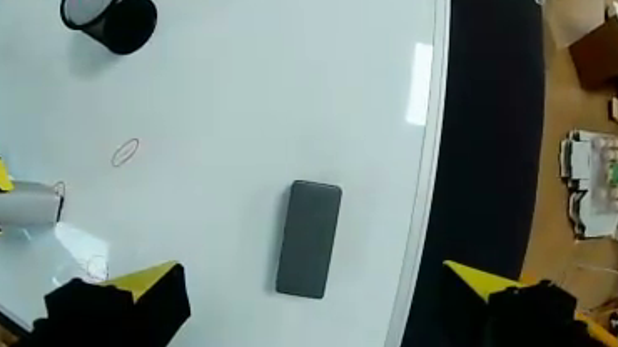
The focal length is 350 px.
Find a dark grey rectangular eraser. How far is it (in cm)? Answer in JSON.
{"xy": [313, 206], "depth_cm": 32.2}
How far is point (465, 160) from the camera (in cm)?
35.7
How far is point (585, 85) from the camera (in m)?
1.110
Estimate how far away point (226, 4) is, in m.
0.394
